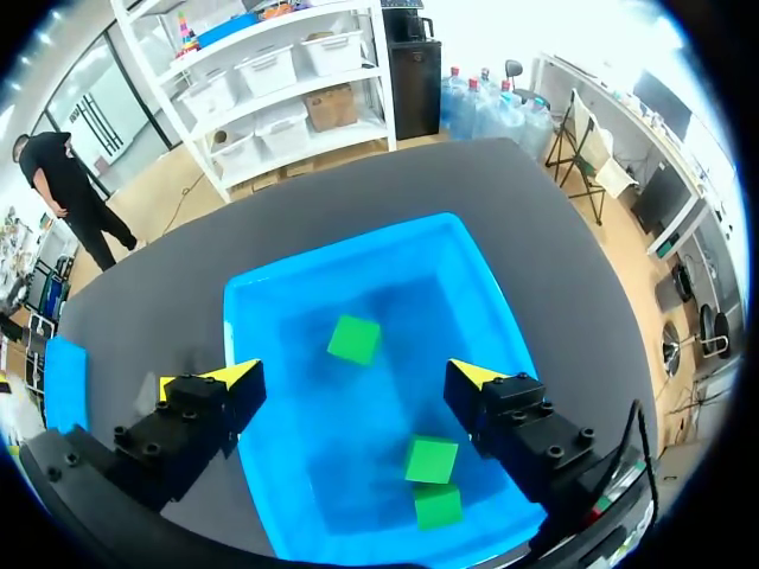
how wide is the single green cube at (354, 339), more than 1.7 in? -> No
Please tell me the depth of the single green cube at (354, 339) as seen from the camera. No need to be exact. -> ~17 cm
